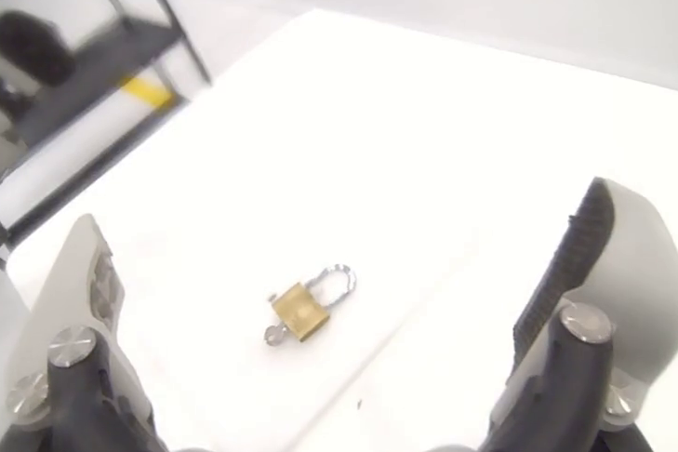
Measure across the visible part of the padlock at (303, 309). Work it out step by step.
Physical span ≈ 8.9 cm
Opposite edges: (267, 328), (355, 283)
Span in pixels = √((355 - 267)² + (328 - 283)²) = 99 px
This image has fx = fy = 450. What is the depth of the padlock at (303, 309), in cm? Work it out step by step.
Distance = focal length × physical span / span in pixels = 450 × 8.9 / 99 = 40.5 cm
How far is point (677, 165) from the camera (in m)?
0.39
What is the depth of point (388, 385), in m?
0.34
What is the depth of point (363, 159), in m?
0.50
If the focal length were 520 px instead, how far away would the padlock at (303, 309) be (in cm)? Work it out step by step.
Distance = focal length × physical span / span in pixels = 520 × 8.9 / 99 = 46.7 cm
